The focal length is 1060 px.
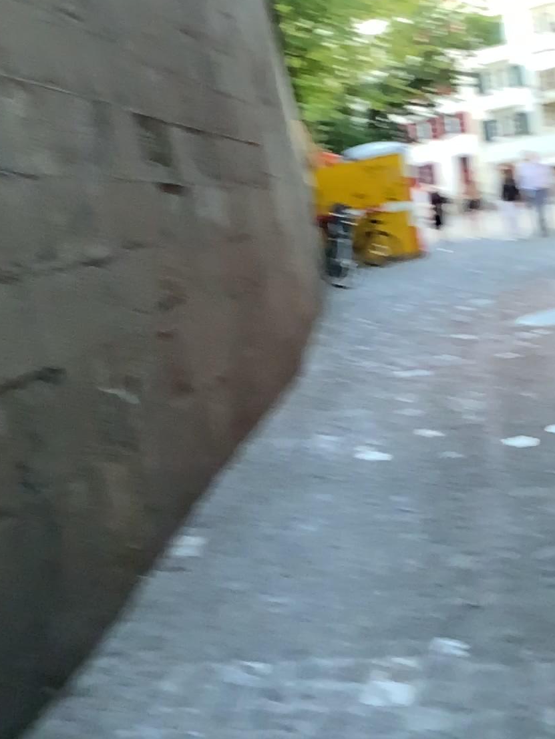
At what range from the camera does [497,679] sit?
2.63 metres

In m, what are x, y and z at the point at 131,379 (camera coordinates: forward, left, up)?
(3.44, 0.48, -0.03)

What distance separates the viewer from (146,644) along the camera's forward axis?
9.99 ft

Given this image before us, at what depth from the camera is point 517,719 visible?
2.43 meters

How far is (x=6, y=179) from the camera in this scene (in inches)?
112

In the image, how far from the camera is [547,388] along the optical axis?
5020mm

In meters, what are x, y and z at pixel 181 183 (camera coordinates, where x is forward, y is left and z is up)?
(4.28, 0.39, 0.76)

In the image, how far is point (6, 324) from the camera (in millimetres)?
2746

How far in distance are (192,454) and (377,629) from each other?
4.28 feet

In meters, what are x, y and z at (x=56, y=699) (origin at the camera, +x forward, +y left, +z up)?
(2.77, 0.57, -0.86)

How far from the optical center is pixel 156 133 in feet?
13.2

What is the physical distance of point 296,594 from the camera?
3305mm

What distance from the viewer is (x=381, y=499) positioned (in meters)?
4.06
